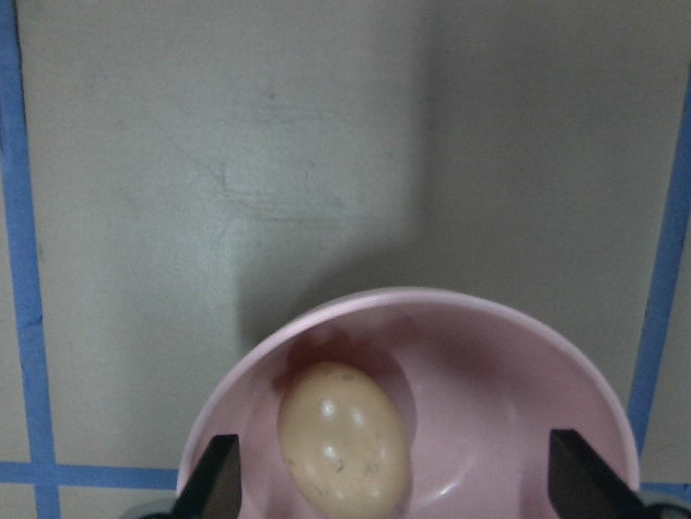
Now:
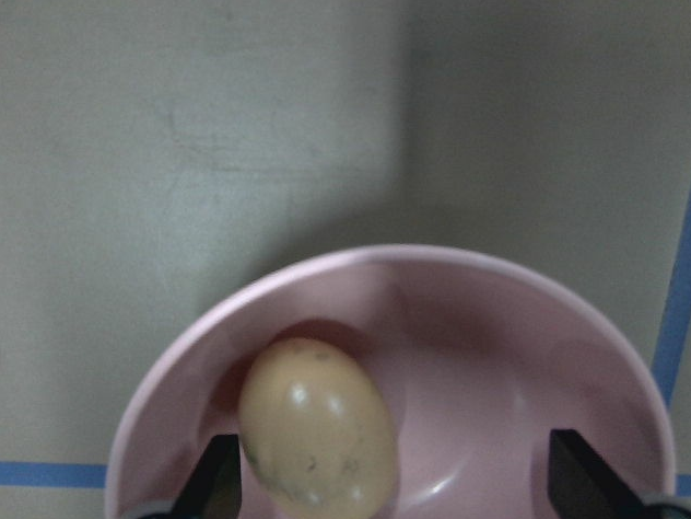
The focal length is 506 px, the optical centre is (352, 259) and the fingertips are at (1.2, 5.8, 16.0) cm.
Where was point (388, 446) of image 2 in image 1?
[403, 453]
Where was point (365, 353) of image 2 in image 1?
[383, 373]
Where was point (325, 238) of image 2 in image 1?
[349, 276]
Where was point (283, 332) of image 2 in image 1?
[316, 356]
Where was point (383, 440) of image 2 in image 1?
[398, 448]
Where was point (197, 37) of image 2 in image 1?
[246, 113]
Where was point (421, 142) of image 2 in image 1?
[430, 197]
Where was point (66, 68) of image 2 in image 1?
[139, 138]
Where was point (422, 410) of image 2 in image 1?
[431, 422]
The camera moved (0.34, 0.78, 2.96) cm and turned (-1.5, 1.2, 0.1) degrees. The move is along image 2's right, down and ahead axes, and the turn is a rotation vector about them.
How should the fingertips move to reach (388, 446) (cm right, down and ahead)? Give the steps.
Match in image 1: (403, 453)
Lens distortion: small
With the camera's turn undone = (403, 453) rotated by (1.5, -1.2, -0.1) degrees = (392, 438)
Disparity in y = 438 - 446 = -8 px, too small to triangulate
Estimated depth ≈ 14.2 cm
Right of the camera = (x - centre x) * depth / focal length = (388 - 352) * 14.2 / 506 = 1.0 cm
Down from the camera = (y - centre y) * depth / focal length = (446 - 259) * 14.2 / 506 = 5.2 cm
From the fingertips = (right, down, depth) - fingertips = (1.0, 5.2, 14.2) - (1.2, 5.8, 16.0) = (-0.2, -0.6, -1.8) cm
Between the fingers? yes
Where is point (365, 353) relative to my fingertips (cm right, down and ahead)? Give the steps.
Match in image 1: (383, 373)
Lens distortion: small
With the camera's turn undone = (383, 373) rotated by (1.5, -1.2, -0.1) degrees = (372, 359)
Disparity in x = 372 - 365 = 7 px, too small to triangulate
Estimated depth ≈ 16.1 cm
Right of the camera = (x - centre x) * depth / focal length = (365 - 352) * 16.1 / 506 = 0.4 cm
Down from the camera = (y - centre y) * depth / focal length = (353 - 259) * 16.1 / 506 = 3.0 cm
From the fingertips = (right, down, depth) - fingertips = (0.4, 3.0, 16.1) - (1.2, 5.8, 16.0) = (-0.8, -2.8, 0.1) cm
Between the fingers? no
